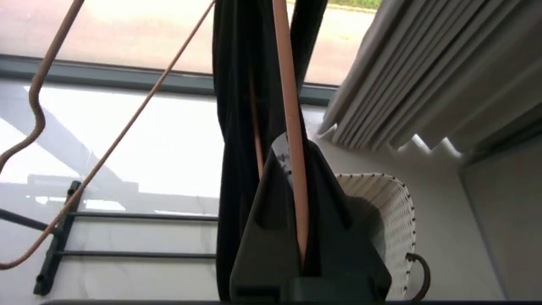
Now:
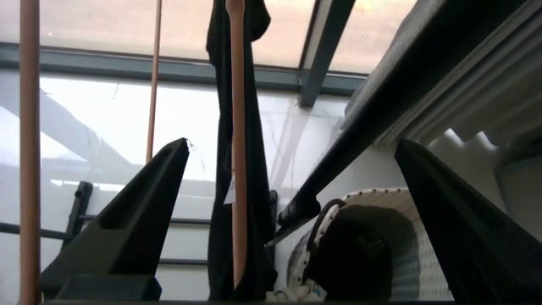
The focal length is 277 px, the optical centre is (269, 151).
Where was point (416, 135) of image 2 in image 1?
[385, 139]
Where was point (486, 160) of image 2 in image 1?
[452, 165]
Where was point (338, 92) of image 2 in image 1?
[314, 102]
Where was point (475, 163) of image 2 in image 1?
[440, 165]
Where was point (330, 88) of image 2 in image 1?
[307, 97]
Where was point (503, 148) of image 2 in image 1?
[467, 155]
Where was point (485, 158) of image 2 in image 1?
[452, 163]
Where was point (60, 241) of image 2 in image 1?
[51, 237]
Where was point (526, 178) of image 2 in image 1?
[483, 176]
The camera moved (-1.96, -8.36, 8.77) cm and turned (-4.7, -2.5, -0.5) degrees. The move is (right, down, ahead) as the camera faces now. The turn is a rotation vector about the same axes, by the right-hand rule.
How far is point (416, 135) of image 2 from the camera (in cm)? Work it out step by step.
Match in image 1: (385, 139)
Lens distortion: small
Without the rotation = (385, 139) rotated by (4.7, 2.5, 0.5) degrees = (401, 117)
Disparity in y = 117 - 135 = -18 px
Pixels from centre = 117 - 151 = -34 px
Depth = (focal length × move down - pixels from centre × move ahead) / disparity = (277 × (-8.36) - (-34) × 8.77) / (-18) = (-2315.72 - (-298.18)) / (-18) = -2017.54 / (-18) = 112.1 cm
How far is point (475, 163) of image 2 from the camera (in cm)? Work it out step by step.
Match in image 1: (440, 165)
Lens distortion: small
Without the rotation = (440, 165) rotated by (4.7, 2.5, 0.5) degrees = (457, 144)
Disparity in y = 144 - 163 = -19 px
Pixels from centre = 144 - 151 = -7 px
Depth = (focal length × move down - pixels from centre × move ahead) / disparity = (277 × (-8.36) - (-7) × 8.77) / (-19) = (-2315.72 - (-61.39)) / (-19) = -2254.33 / (-19) = 118.6 cm
